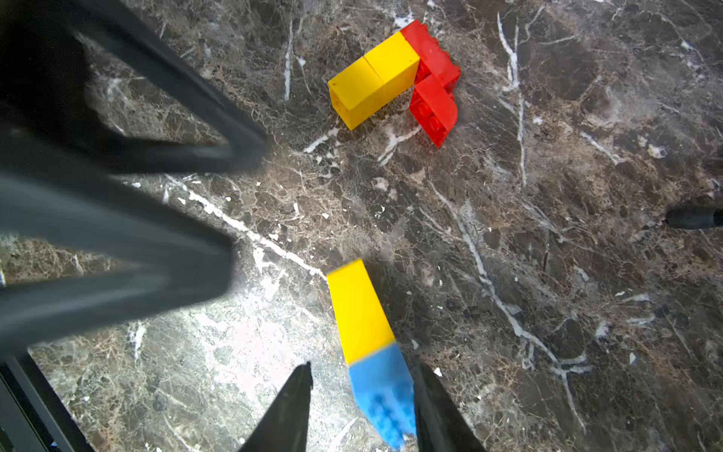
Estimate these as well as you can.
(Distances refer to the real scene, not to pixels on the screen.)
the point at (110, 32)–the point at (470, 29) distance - 0.297m
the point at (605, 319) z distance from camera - 0.219m
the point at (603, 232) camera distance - 0.228m
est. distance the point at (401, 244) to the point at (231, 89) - 0.222m
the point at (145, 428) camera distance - 0.217m
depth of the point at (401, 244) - 0.232m
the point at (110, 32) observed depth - 0.069m
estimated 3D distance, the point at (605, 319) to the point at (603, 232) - 0.071m
